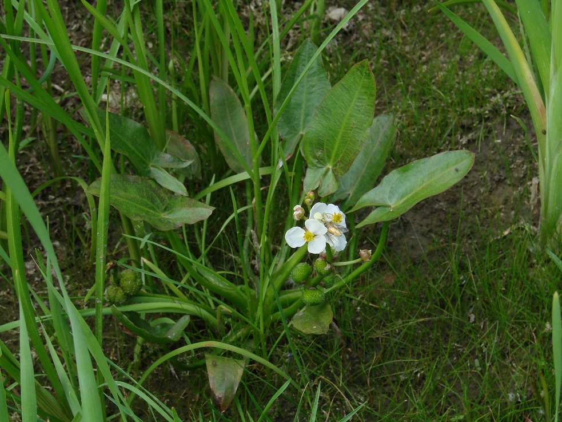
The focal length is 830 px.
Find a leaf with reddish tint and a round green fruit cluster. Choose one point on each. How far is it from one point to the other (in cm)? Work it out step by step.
Leaf with reddish tint: at (223, 378), depth ~ 51.5 cm
Round green fruit cluster: at (123, 287), depth ~ 52.8 cm
Gap in the image plane ~ 8.5 cm
Depth gap = 52.8 - 51.5 = 1.3 cm
Total distance = sqrt(gap in the image plane**2 + depth gap**2) = sqrt(8.5**2 + 1.3**2) = 8.6 cm
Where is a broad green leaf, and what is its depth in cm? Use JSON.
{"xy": [339, 129], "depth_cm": 53.3}
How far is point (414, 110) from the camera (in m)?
0.66
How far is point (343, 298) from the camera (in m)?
0.58
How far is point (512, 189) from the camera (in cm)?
62.5
